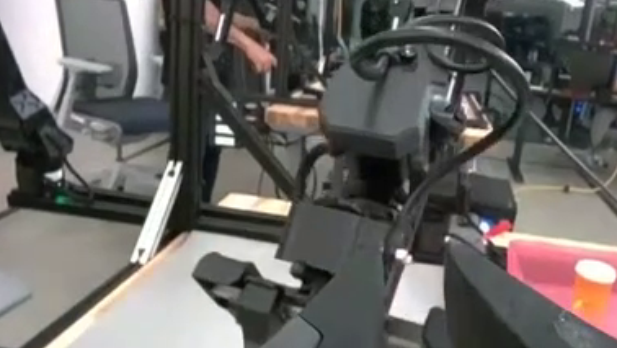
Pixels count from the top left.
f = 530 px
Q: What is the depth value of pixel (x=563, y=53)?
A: 3337 mm
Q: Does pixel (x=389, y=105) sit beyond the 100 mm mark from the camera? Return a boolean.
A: true
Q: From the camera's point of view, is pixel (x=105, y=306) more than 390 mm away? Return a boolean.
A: true
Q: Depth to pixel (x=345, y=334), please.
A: 70 mm
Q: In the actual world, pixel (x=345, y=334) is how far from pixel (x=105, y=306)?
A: 668 mm
